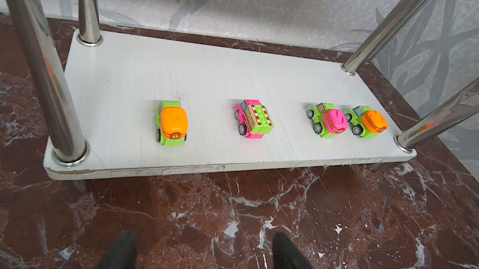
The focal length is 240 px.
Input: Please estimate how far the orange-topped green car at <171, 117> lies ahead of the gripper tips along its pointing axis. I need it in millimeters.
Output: Something like 144 millimetres.
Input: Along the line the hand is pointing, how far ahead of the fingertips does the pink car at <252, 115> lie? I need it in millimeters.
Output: 177 millimetres ahead.
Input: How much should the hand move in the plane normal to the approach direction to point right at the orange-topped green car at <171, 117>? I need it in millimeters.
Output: In the gripper's frame, pointing the fingers straight at the orange-topped green car at <171, 117> calls for a shift of 32 millimetres left and 21 millimetres down.
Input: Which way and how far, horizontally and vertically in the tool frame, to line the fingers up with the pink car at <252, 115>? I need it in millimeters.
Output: The alignment correction needed for the pink car at <252, 115> in the gripper frame is 54 millimetres right and 38 millimetres down.
